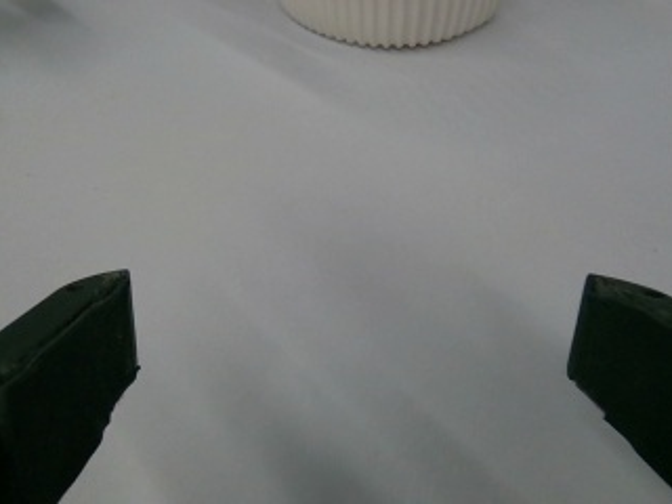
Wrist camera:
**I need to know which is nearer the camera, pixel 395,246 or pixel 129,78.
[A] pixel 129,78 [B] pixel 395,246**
B

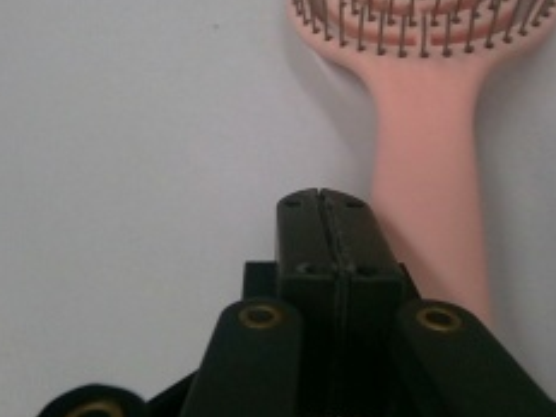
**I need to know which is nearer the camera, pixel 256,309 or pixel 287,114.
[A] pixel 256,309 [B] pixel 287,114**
A

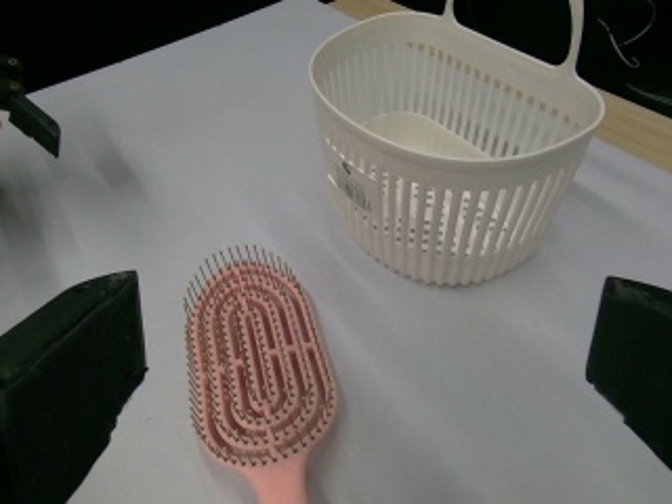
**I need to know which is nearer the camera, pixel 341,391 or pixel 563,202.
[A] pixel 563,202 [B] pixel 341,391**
B

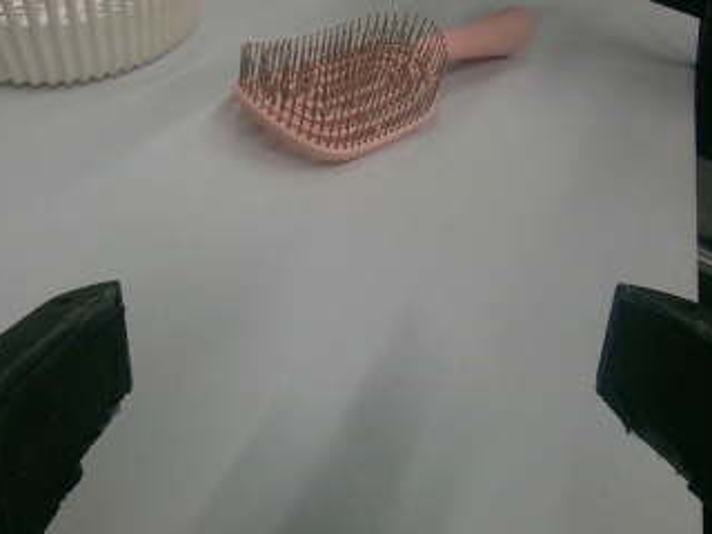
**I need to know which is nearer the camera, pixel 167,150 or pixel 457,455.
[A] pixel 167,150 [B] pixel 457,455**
B

